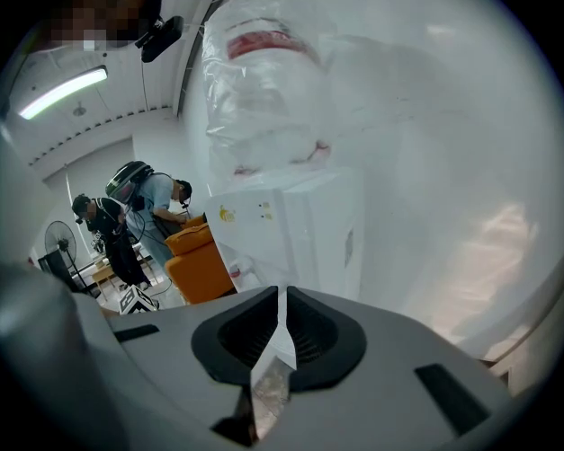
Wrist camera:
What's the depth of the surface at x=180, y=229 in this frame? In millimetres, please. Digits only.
1081
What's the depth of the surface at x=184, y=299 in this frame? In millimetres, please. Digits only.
829
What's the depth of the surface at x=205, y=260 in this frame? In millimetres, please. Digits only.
832
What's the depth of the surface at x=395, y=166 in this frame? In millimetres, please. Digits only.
286
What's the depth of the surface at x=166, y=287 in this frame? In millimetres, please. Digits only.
1262
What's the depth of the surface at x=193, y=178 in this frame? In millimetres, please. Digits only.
2385
